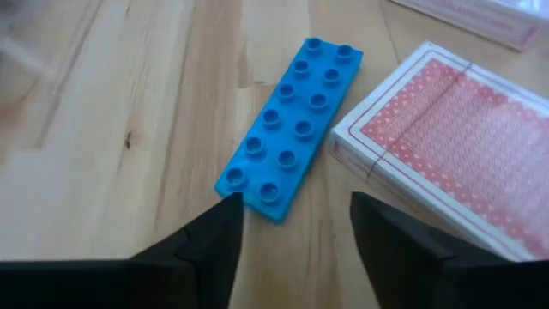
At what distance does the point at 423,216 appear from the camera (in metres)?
0.104

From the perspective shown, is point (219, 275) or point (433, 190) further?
point (433, 190)

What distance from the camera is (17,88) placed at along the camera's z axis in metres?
0.179

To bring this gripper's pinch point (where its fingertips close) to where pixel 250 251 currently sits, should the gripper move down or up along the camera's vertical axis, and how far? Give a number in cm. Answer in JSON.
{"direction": "down", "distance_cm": 1.9}

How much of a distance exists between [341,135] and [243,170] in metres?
0.043

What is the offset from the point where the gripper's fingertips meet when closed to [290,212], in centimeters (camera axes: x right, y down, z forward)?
(-0.4, 0.4, 0.8)

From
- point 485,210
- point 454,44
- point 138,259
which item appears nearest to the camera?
point 138,259

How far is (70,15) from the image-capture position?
0.208 m

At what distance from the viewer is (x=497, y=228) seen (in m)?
0.090

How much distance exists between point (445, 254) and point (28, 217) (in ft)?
0.574

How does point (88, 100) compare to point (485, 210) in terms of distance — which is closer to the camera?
point (485, 210)

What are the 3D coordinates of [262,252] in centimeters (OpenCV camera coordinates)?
(-0.5, 3.9, 11.2)

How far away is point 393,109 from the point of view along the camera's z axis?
112mm

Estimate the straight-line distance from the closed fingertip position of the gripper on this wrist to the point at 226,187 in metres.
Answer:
0.032

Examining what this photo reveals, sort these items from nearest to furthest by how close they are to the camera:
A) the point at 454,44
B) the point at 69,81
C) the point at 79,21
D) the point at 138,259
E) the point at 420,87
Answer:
1. the point at 138,259
2. the point at 420,87
3. the point at 454,44
4. the point at 69,81
5. the point at 79,21

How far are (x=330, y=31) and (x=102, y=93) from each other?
0.141 m

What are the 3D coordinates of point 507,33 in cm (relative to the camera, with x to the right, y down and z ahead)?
(11.4, -6.1, 13.6)

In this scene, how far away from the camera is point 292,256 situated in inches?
4.33

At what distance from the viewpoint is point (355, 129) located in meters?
0.111

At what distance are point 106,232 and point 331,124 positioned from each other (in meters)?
0.115

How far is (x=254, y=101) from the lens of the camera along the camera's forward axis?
0.482ft

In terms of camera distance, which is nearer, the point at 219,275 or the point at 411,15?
the point at 219,275

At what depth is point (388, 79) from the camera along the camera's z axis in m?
0.119

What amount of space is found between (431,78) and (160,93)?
13.9cm

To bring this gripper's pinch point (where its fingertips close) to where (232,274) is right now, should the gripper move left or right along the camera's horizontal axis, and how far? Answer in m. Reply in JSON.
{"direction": "left", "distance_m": 0.024}

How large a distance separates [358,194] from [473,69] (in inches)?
2.97

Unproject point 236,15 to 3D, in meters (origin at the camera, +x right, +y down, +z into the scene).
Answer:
(-0.026, -0.093, 0.181)
